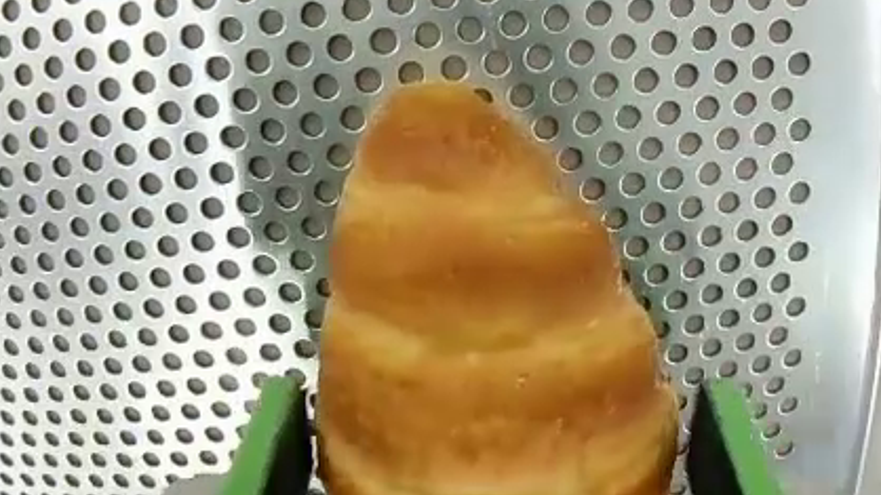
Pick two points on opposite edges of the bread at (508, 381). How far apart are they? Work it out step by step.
True size ≈ 5.7 cm
Endpoints: (319, 381), (662, 381)
Apparent size = 662 − 319 = 343 px
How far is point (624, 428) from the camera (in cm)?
11.7
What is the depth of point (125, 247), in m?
0.15
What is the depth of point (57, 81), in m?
0.14
